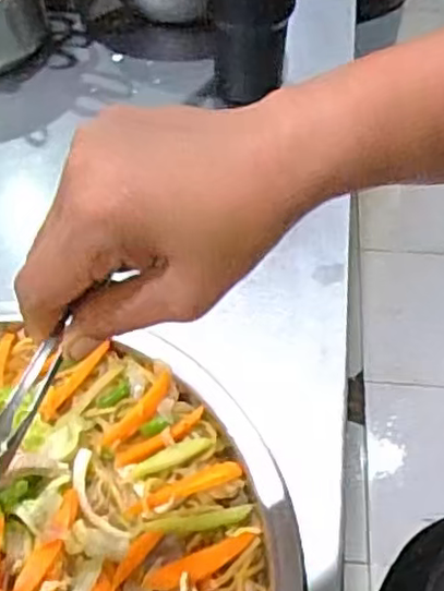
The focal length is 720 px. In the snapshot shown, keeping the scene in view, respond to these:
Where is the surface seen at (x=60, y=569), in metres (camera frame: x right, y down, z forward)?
(-0.082, 0.139, 0.358)

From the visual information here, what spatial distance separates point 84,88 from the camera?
0.80 metres

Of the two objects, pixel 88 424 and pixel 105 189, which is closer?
pixel 105 189

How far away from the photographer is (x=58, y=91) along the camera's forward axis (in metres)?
0.80

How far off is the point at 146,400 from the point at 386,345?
1365 millimetres

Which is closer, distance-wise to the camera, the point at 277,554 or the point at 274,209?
the point at 274,209

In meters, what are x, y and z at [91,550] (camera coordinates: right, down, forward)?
(-0.068, 0.133, 0.368)

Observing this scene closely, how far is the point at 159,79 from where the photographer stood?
811mm

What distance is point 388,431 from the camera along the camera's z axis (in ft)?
5.14

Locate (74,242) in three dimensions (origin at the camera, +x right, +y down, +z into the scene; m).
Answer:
(-0.050, -0.018, 0.244)

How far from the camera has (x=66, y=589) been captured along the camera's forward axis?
354 mm

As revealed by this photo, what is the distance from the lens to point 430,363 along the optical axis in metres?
1.75

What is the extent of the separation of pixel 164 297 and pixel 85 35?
71.2 cm

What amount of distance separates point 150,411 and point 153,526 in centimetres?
7.1

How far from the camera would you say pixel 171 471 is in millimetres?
414

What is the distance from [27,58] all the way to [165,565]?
0.64 metres

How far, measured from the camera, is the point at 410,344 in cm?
173.6

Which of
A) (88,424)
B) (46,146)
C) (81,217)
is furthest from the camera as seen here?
(46,146)

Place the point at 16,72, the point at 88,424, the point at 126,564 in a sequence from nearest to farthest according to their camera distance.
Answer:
the point at 126,564, the point at 88,424, the point at 16,72

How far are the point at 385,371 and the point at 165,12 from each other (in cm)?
112.2

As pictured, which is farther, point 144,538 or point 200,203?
point 144,538

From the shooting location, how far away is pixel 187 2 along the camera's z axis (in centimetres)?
82.2

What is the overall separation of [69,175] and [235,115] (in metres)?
0.07
